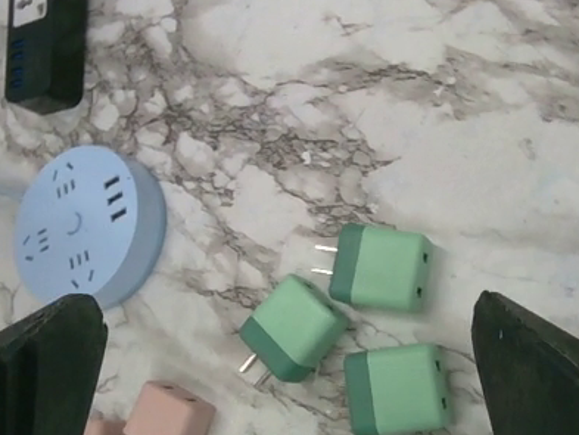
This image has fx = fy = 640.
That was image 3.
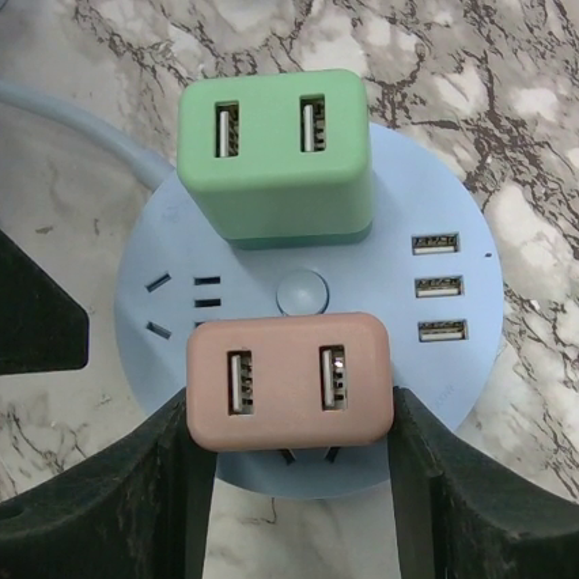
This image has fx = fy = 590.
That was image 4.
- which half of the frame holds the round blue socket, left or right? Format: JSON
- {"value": "right"}
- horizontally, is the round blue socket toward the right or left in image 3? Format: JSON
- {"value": "left"}
